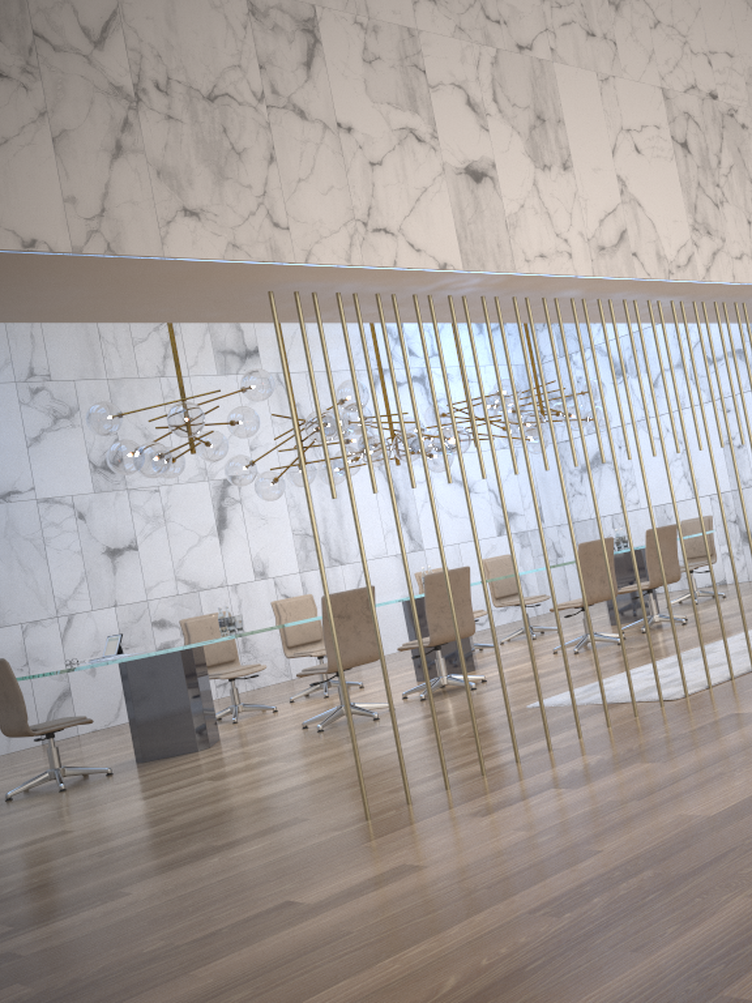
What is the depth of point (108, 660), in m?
8.421
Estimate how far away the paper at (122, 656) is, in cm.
835.6
